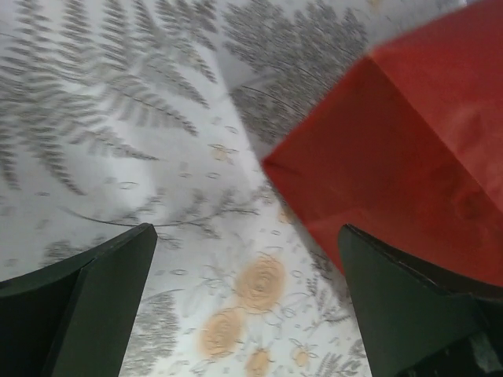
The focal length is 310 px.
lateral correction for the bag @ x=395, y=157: right
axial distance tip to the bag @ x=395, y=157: 1 cm
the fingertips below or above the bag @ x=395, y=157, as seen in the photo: below
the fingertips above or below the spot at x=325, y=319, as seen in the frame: above
